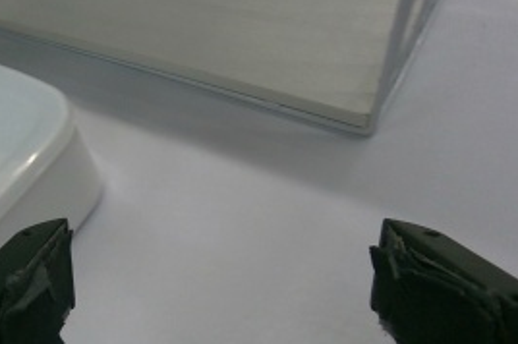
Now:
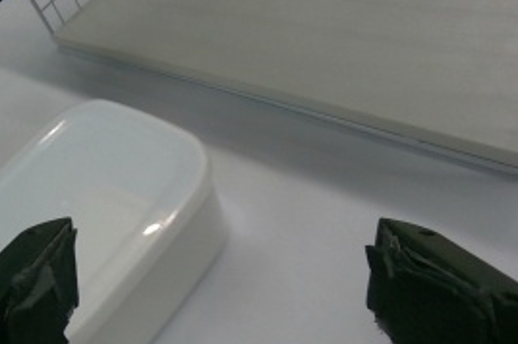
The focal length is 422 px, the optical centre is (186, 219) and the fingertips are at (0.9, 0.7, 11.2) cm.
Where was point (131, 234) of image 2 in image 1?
out of view
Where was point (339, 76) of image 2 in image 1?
[209, 45]
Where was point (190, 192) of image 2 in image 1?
[49, 139]
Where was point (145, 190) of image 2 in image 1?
[6, 139]
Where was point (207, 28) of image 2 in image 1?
[94, 0]
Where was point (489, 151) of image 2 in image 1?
[332, 112]
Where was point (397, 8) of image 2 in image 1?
out of view
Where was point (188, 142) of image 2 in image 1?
[50, 93]
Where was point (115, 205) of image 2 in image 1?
out of view
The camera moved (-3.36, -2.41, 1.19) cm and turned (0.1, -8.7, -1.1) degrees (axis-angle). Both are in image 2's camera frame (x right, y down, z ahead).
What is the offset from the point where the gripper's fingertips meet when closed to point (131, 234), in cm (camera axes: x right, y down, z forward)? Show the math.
Match in image 1: out of view, so can't triangulate
Depth by eye ≈ 18.0 cm
Right of the camera = (x - centre x) * depth / focal length = (131 - 186) * 18.0 / 422 = -2.3 cm
Down from the camera = (y - centre y) * depth / focal length = (234 - 219) * 18.0 / 422 = 0.6 cm
Offset = (right, down, depth) - fingertips = (-2.3, 0.6, 18.0) - (0.9, 0.7, 11.2) = (-3.2, -0.1, 6.8) cm
Would closing now pinch that exact spot? no
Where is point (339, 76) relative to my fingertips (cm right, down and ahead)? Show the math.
Match in image 1: (209, 45)
Lens distortion: small
With the camera's turn undone = (209, 45) rotated by (-0.1, 8.7, 1.1) degrees = (278, 43)
Shift in x = 278 - 339 = -61 px
Pixels from centre = 278 - 186 = 92 px
Depth = (focal length * move right - pixels from centre * move ahead) / shift = (422 * (-3.36) - 92 * 1.19) / (-61) = (-1417.92 - 109.48) / (-61) = -1527.4 / (-61) = 25.0 cm
Right of the camera = (x - centre x) * depth / focal length = (339 - 186) * 25.0 / 422 = 9.1 cm
Down from the camera = (y - centre y) * depth / focal length = (76 - 219) * 25.0 / 422 = -8.5 cm
Offset = (right, down, depth) - fingertips = (9.1, -8.5, 25.0) - (0.9, 0.7, 11.2) = (8.2, -9.2, 13.8) cm
Would closing now pinch that exact spot? no
